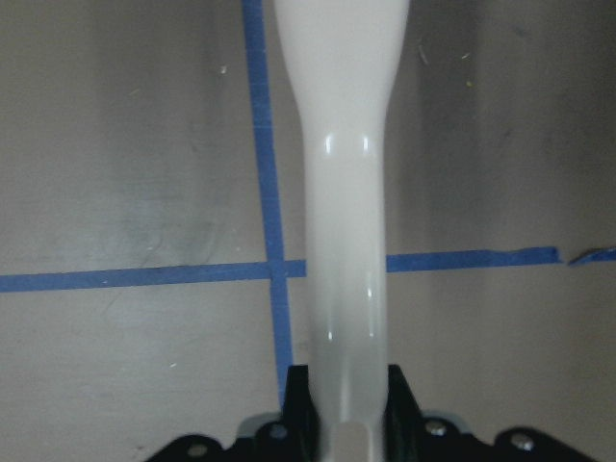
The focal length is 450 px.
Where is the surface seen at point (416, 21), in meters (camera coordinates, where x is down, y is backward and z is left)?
(-0.102, -0.215, -0.052)

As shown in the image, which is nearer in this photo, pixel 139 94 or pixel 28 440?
pixel 139 94

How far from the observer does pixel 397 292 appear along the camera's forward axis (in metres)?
0.247

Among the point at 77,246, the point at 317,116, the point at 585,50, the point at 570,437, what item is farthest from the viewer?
the point at 570,437

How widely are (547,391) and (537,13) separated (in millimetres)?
206

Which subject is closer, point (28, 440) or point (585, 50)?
point (585, 50)

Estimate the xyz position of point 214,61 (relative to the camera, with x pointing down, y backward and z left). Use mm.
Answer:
(-85, -221, 47)

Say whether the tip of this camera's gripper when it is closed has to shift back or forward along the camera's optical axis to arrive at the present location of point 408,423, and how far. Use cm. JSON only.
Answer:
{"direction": "back", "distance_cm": 4.1}

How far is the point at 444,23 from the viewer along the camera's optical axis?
21.5 centimetres

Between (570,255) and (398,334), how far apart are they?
10.2 cm

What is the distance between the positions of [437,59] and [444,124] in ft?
0.104

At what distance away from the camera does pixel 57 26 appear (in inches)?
8.56

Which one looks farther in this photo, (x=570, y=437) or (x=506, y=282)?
(x=570, y=437)

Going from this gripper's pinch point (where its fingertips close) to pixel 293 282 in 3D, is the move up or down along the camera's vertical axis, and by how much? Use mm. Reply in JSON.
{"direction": "up", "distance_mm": 30}

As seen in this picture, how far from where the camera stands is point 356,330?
0.122m

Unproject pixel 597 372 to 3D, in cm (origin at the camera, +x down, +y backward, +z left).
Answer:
(8.1, -25.7, -16.7)

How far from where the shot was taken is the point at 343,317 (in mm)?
122

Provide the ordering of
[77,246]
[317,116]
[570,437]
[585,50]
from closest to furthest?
[317,116] < [585,50] < [77,246] < [570,437]

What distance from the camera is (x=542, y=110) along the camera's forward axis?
224mm

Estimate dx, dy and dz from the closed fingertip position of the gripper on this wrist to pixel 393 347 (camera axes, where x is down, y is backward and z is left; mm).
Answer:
(8, -95, -36)

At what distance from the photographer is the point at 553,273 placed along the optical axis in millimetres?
244

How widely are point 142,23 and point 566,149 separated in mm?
221

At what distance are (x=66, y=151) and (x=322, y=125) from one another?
0.567ft

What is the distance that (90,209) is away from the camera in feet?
0.783

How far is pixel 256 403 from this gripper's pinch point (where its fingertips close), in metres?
0.121

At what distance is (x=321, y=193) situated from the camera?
12.0 cm

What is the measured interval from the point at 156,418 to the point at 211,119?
0.179 metres
